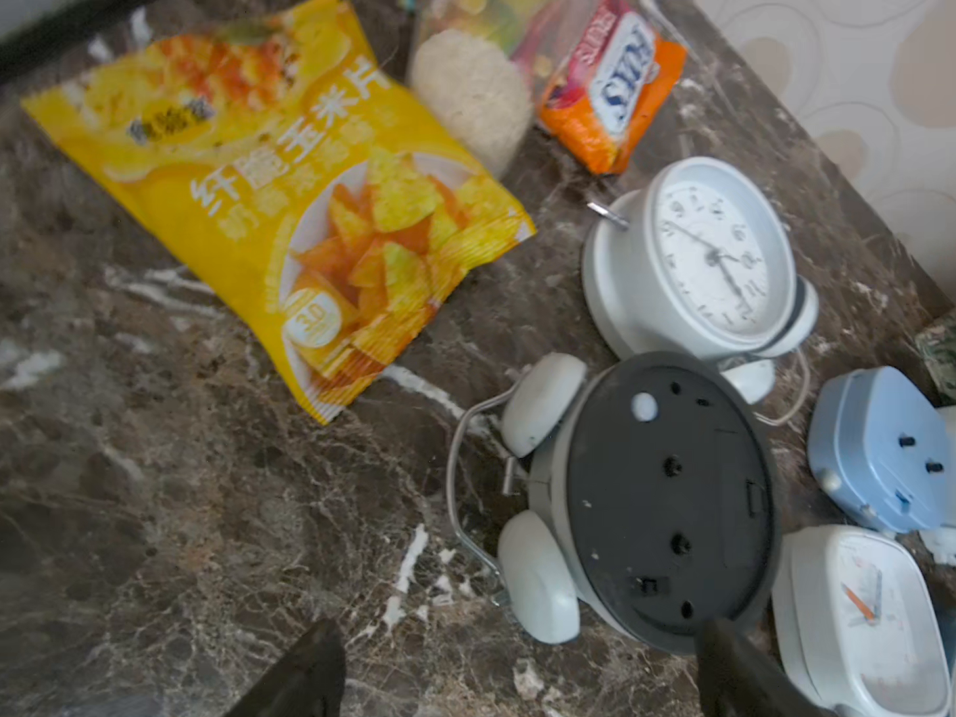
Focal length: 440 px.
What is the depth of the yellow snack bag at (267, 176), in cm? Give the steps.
Real size: about 10.7 cm
Opposite edges: (178, 259), (381, 71)
Size in the image = sqrt((381 - 178)^2 + (259 - 71)^2) = 277 px
Distance from the camera = focal length * real size / size in the image = 440 * 10.7 / 277 = 17.0 cm
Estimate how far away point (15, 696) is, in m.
0.135
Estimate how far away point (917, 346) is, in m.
0.394
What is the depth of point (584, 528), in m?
0.164
